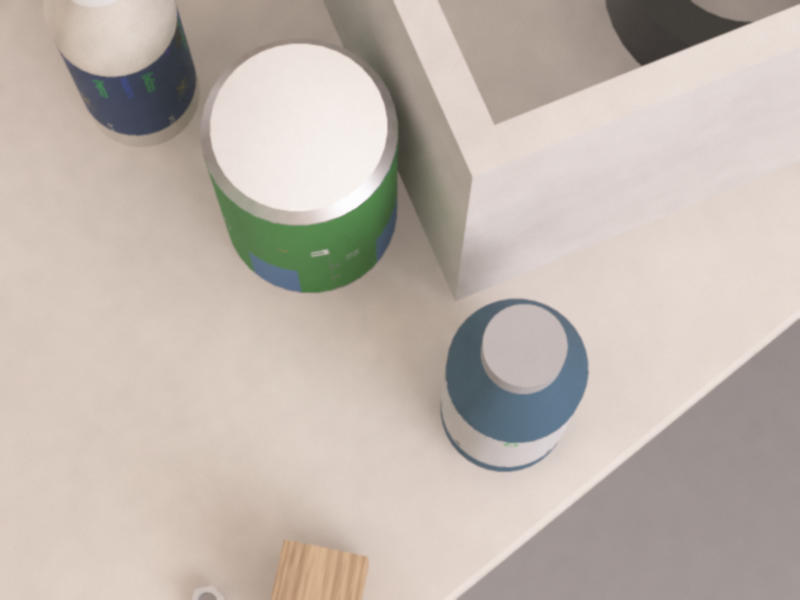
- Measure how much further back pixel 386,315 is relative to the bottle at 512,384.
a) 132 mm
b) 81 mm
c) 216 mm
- a
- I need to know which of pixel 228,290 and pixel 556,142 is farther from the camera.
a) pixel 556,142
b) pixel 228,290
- b
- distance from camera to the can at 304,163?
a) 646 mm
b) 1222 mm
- a
